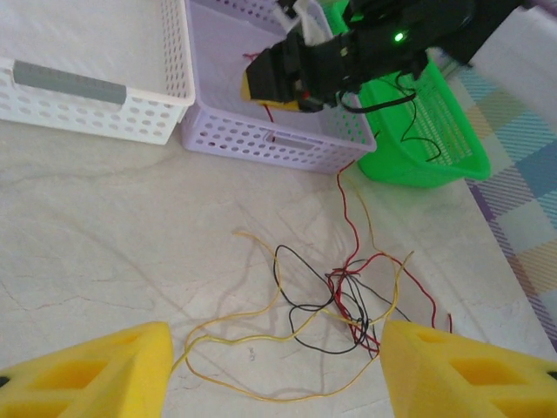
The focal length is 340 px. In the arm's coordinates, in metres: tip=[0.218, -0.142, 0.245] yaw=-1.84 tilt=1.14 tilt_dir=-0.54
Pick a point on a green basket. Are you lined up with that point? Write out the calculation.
Green basket: pixel (399, 163)
Where the gripper would land if it went straight down: (123, 408)
Offset right in the picture ~ 0.292 m
Offset up in the picture ~ 0.311 m
Picture right, in the arm's axes = (cos(yaw), sin(yaw)) = (cos(-1.84), sin(-1.84)) = (-0.266, -0.964)
Picture up, in the arm's axes = (-sin(yaw), cos(yaw)) = (0.964, -0.266)
Move = offset right * picture right + offset up * picture up = 0.292 * (-0.266, -0.964) + 0.311 * (0.964, -0.266) = (0.222, -0.364) m
Goal = tip + move = (0.218, -0.142) + (0.222, -0.364) = (0.440, -0.506) m
Length of the move = sqrt(0.222**2 + (-0.364)**2) = 0.426 m
Lined up (within 0.02 m)? 0.426 >= 0.02, so no
